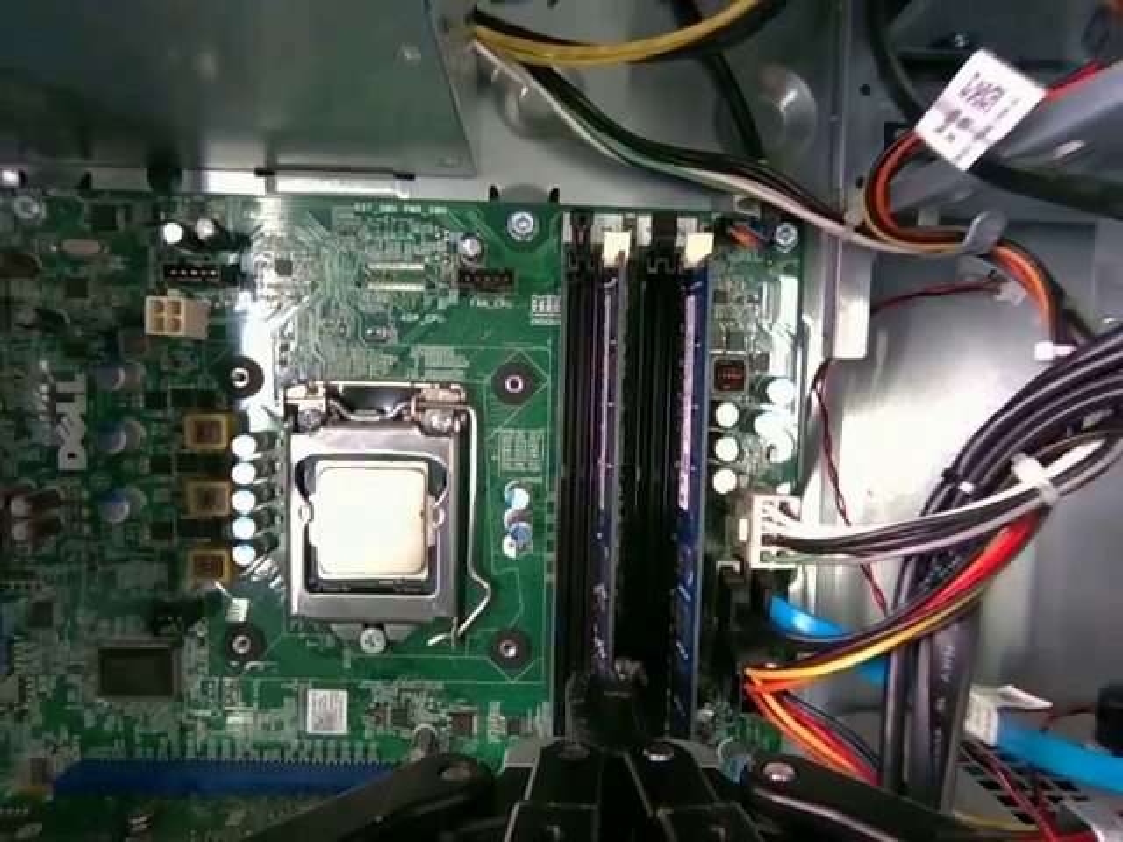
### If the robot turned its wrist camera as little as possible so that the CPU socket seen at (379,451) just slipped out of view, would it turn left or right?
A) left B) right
B) right

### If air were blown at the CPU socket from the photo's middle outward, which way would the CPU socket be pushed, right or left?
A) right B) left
B) left

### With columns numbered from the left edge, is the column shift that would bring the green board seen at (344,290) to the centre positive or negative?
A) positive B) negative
A) positive

